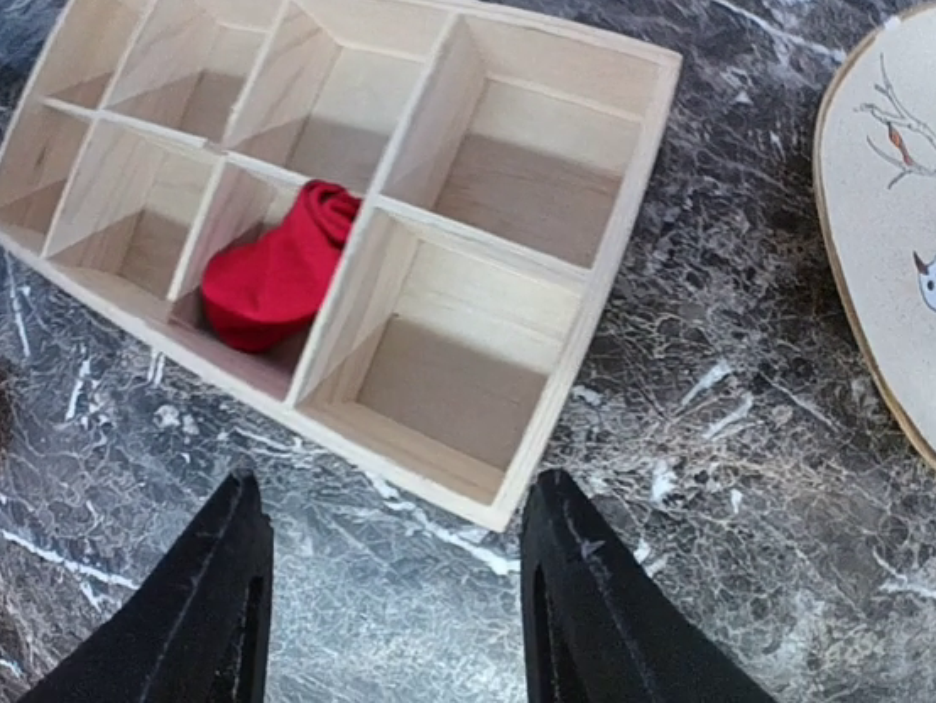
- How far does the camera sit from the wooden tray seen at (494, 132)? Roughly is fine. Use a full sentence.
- From the lens, the wooden tray seen at (494, 132) is about 23 centimeters away.
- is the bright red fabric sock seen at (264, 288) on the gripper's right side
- no
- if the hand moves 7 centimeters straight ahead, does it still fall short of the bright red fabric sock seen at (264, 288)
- yes
